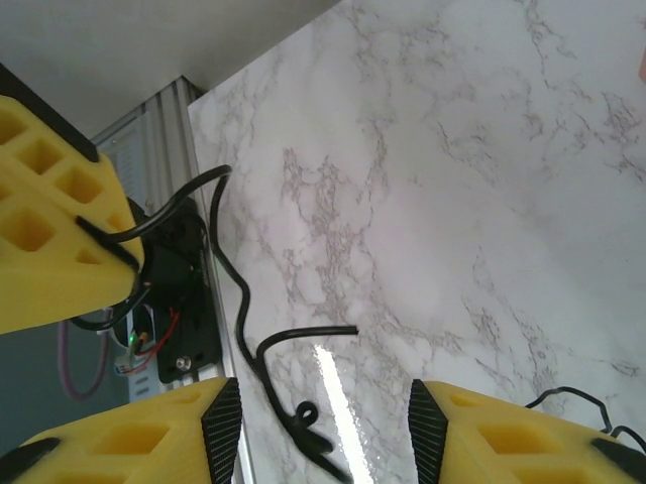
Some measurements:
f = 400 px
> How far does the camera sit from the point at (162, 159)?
51.6 centimeters
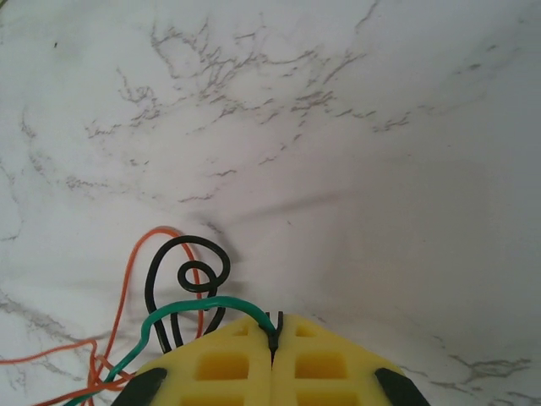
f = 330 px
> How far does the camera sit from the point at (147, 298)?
13.7 centimeters
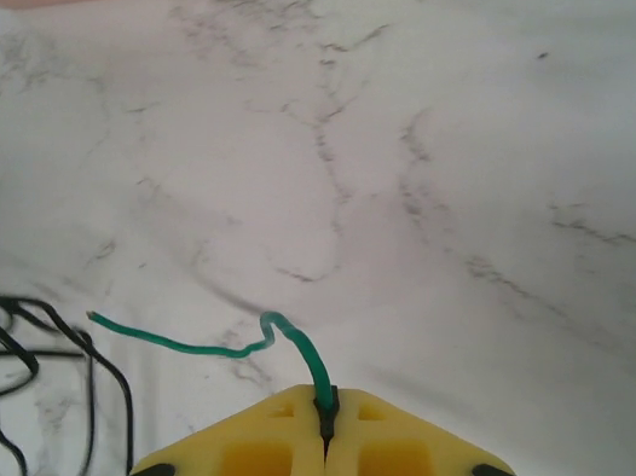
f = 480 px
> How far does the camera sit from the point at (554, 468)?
12.7 centimeters
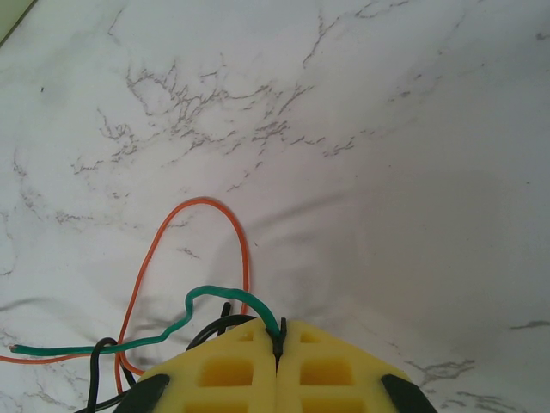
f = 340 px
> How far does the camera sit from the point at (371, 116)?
10.6 centimeters
